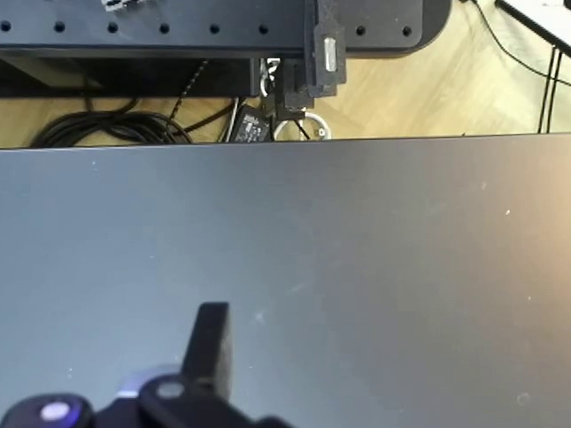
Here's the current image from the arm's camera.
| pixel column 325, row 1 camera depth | 403 millimeters. |
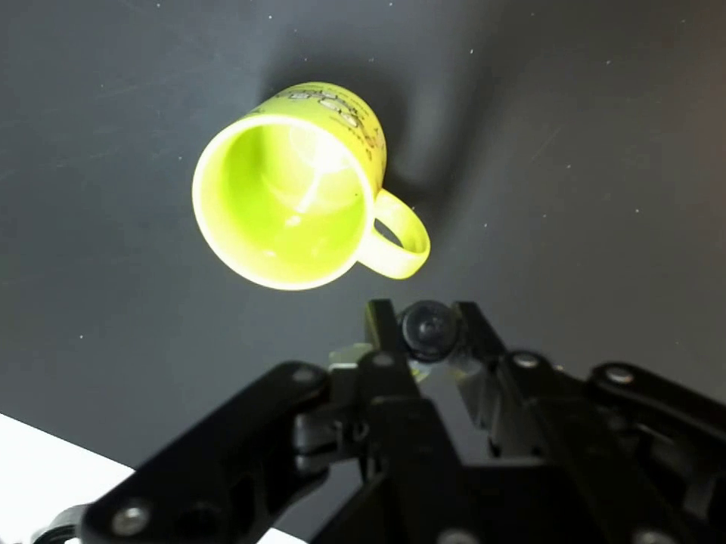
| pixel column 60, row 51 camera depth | 331 millimeters. |
